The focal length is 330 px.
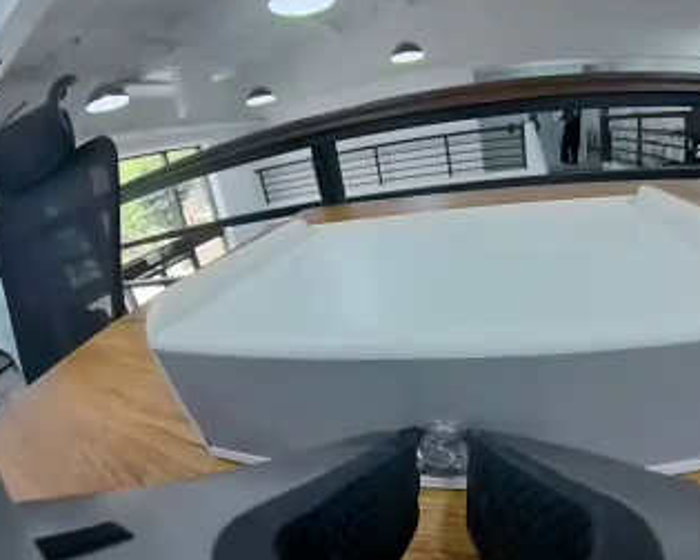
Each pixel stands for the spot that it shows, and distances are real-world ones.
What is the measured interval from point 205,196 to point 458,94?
701.4 centimetres

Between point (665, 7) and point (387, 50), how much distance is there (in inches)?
191.83

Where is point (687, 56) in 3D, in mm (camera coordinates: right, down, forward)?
(5535, -4026, 3120)

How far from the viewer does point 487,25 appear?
4333mm

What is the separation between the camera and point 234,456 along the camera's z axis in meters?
0.168

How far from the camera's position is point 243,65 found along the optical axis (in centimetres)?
537.6

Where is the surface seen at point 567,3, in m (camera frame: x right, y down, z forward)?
(3.118, -4.475, 3.532)

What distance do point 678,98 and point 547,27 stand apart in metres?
5.683

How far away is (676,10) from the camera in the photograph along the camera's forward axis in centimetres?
268.9

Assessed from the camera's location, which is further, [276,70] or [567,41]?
[276,70]

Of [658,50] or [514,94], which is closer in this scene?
[514,94]

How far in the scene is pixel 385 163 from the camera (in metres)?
6.447

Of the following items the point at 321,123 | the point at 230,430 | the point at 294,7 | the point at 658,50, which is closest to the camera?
the point at 230,430

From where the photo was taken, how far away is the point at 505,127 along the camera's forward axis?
516.2 centimetres

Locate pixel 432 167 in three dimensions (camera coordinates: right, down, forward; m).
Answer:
(1.517, -2.187, 6.100)

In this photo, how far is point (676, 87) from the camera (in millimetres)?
429

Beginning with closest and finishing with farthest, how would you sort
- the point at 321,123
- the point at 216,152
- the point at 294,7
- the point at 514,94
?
the point at 514,94 < the point at 321,123 < the point at 216,152 < the point at 294,7

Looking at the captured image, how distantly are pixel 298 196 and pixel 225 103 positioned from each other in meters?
2.444

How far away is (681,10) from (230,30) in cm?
730.2

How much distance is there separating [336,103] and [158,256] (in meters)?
4.263

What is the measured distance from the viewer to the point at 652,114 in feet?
9.419

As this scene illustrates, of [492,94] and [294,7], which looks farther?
[294,7]

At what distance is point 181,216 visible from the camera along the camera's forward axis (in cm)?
647.8
